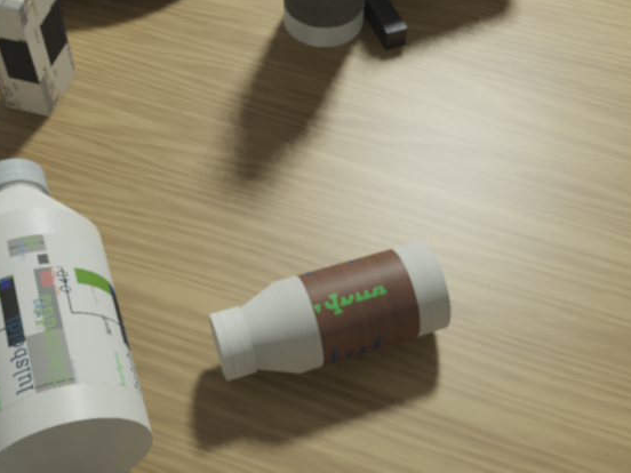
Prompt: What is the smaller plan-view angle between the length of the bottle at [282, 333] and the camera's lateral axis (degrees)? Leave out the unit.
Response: 19

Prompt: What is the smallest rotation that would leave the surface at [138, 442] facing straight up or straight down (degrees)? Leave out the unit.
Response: 90

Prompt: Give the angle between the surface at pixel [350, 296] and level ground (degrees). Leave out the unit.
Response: 15

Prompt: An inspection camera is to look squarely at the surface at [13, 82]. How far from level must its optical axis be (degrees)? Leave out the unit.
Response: 0

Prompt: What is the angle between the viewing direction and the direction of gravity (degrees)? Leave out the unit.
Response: 35

